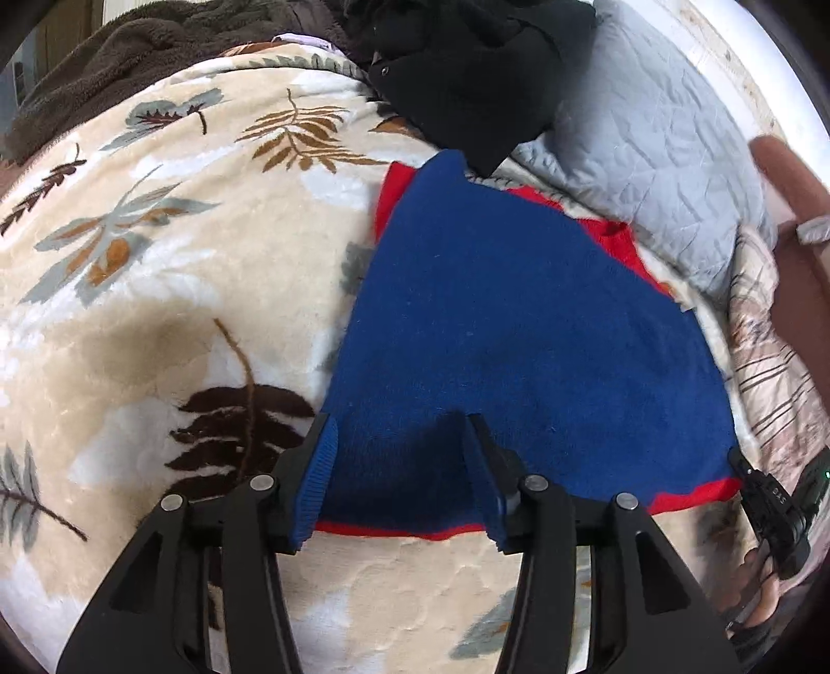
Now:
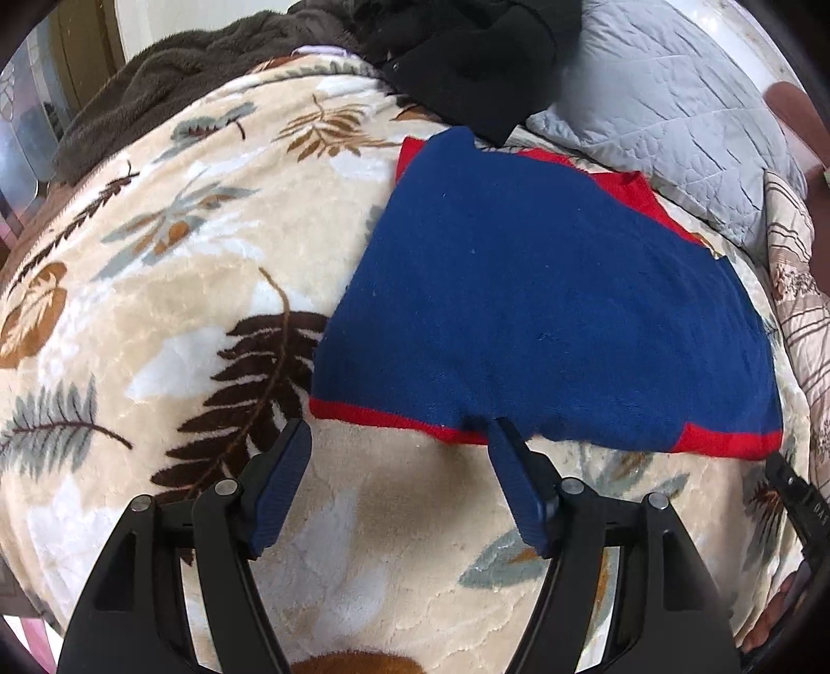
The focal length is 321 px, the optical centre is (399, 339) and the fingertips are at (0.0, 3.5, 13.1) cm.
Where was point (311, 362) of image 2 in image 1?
[284, 449]
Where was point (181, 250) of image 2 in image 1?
[121, 286]
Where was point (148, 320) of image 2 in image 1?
[84, 385]
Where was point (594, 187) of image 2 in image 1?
[580, 235]
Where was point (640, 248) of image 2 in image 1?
[621, 305]
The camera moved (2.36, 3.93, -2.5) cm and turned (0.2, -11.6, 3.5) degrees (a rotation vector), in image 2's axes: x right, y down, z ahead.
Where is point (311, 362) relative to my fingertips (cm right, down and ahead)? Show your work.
Match in image 1: (284, 449)
Lens distortion: too large to triangulate
Depth by eye: about 15.5 cm
Right of the camera: about -4.4 cm
Down from the camera: about 1.1 cm
Offset = (right, down, depth) - fingertips = (-4.4, 1.1, 15.5) - (0.0, 3.5, 13.1) = (-4.4, -2.4, 2.4) cm
Would closing now pinch that exact spot? no
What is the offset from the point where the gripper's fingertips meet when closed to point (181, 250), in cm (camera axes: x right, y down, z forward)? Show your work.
Match in image 1: (121, 286)
Lens distortion: too large to triangulate
Depth by eye: about 16.8 cm
Right of the camera: about -14.2 cm
Down from the camera: about -5.8 cm
Offset = (right, down, depth) - fingertips = (-14.2, -5.8, 16.8) - (0.0, 3.5, 13.1) = (-14.2, -9.3, 3.7) cm
Would closing now pinch that exact spot? no
